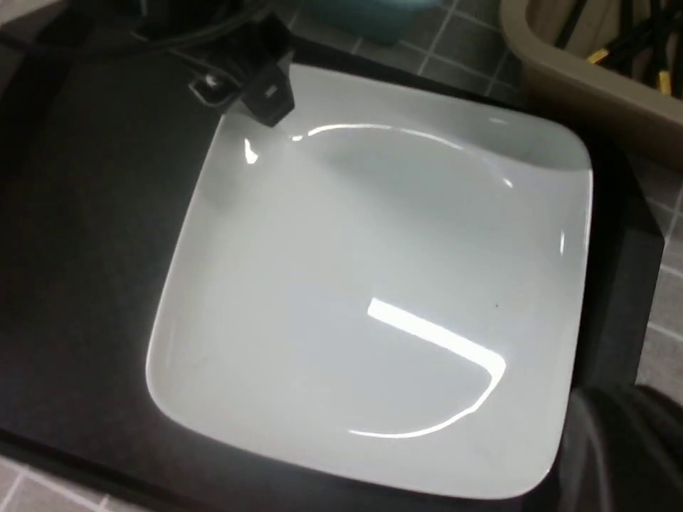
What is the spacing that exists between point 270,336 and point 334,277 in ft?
0.173

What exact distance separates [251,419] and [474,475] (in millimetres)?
130

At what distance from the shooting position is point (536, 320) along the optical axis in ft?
1.269

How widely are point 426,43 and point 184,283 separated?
238 mm

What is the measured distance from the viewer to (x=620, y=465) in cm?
8.5

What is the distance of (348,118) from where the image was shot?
0.426 metres

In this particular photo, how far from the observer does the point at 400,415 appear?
1.224 feet

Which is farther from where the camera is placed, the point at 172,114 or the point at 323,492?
the point at 172,114

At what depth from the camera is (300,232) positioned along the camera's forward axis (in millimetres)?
409

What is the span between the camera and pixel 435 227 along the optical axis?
40.8cm

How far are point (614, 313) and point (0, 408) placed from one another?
0.359m

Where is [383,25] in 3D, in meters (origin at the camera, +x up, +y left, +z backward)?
(0.151, -0.027, -0.426)

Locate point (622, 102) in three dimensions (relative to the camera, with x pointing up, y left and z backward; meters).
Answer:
(0.084, -0.152, -0.345)

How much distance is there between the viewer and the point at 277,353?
0.386 meters

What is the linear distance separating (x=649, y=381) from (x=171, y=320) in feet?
0.956

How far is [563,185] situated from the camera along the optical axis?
1.327ft

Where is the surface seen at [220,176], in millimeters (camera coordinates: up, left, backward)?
(51, 77, -416)

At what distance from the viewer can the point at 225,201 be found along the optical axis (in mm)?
412

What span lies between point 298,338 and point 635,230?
214mm
